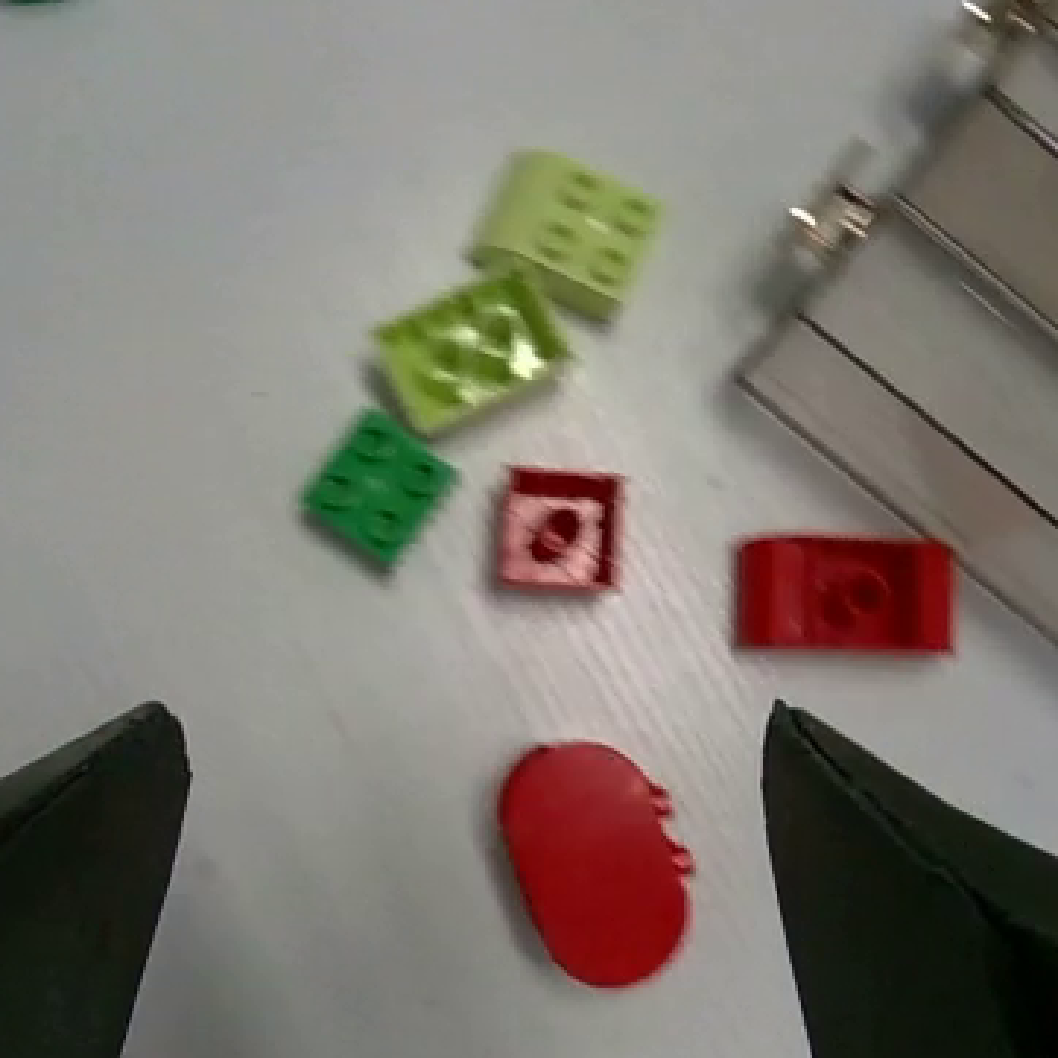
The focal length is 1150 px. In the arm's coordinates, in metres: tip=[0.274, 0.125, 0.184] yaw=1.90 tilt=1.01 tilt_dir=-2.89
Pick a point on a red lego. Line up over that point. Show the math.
Red lego: at (816, 591)
Going straight down, the gripper lands at: (417, 739)
Error right in the image ≈ 0.109 m
Error up in the image ≈ 0.042 m
Image right, in the arm's axes = (cos(yaw), sin(yaw)) = (cos(1.90), sin(1.90)) = (-0.323, 0.946)
Image up, in the arm's axes = (-sin(yaw), cos(yaw)) = (-0.946, -0.323)
Move = error right × image right + error up × image up = 0.109 × (-0.323, 0.946) + 0.042 × (-0.946, -0.323) = (-0.075, 0.090) m
Target = tip + move = (0.274, 0.125) + (-0.075, 0.090) = (0.199, 0.215) m
Length of the move = √((-0.075)² + 0.090²) = 0.117 m
Lined up already (within 0.02 m)? 0.117 ≥ 0.02, so no
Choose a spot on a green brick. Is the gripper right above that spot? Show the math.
Green brick: at (568, 223)
Going straight down, the gripper lands at: (417, 739)
Error right in the image ≈ 0.036 m
Error up in the image ≈ 0.141 m
Image right, in the arm's axes = (cos(yaw), sin(yaw)) = (cos(1.90), sin(1.90)) = (-0.323, 0.946)
Image up, in the arm's axes = (-sin(yaw), cos(yaw)) = (-0.946, -0.323)
Move = error right × image right + error up × image up = 0.036 × (-0.323, 0.946) + 0.141 × (-0.946, -0.323) = (-0.145, -0.011) m
Target = tip + move = (0.274, 0.125) + (-0.145, -0.011) = (0.129, 0.114) m
Length of the move = √((-0.145)² + (-0.011)²) = 0.145 m
Lined up (within 0.02 m)? 0.145 ≥ 0.02, so no
